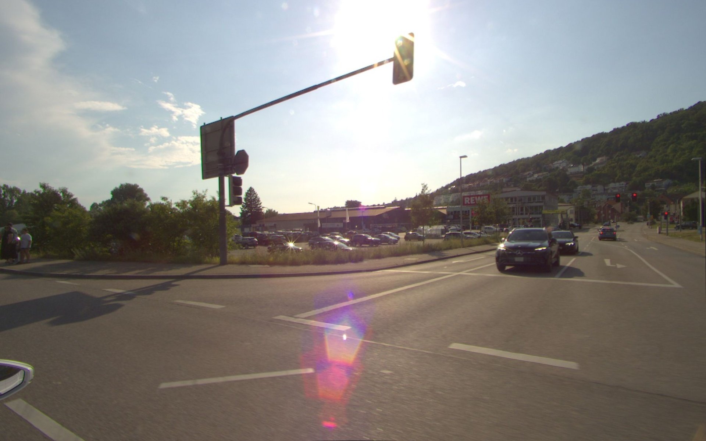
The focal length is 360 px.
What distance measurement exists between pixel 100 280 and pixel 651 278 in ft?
57.5

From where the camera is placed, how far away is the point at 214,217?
1593 centimetres

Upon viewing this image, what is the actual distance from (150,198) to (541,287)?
1556 cm

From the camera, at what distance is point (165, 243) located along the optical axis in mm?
16461

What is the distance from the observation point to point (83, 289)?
9.11 meters

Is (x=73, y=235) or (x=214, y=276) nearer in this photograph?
(x=214, y=276)

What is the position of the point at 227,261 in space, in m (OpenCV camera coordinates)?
(-4.99, 1.30, 14.29)

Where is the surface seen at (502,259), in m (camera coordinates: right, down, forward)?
(5.61, 1.16, 13.61)

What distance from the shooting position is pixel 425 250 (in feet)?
82.7

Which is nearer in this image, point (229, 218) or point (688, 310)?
point (688, 310)

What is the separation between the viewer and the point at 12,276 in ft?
38.3

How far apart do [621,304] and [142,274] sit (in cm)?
1283

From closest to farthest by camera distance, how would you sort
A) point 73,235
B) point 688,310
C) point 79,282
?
point 688,310, point 79,282, point 73,235

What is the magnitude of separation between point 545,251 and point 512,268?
98.8 inches

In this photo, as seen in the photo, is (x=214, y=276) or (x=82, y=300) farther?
(x=214, y=276)

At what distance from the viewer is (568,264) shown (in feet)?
54.3

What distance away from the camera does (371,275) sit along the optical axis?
12.8m

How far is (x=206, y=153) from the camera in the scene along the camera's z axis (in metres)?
15.2

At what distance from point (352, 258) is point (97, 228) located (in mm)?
11292

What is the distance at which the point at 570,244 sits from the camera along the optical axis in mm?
22202

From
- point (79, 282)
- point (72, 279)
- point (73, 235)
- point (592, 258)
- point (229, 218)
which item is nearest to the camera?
point (79, 282)

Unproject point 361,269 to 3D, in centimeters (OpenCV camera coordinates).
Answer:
(33, 164, 1454)

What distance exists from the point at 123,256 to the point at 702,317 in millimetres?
17730
